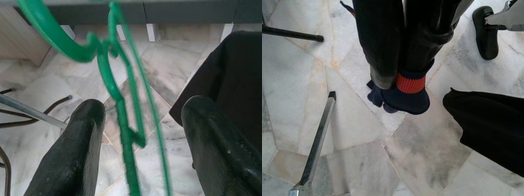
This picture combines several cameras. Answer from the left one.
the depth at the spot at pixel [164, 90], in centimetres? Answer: 90.9
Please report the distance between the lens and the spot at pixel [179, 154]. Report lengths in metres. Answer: 0.754
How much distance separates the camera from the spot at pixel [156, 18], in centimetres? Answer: 83.4
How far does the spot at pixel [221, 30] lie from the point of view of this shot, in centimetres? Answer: 100.5
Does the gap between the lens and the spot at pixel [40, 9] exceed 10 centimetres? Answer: No.
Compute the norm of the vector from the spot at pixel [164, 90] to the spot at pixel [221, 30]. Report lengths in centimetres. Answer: 47.4
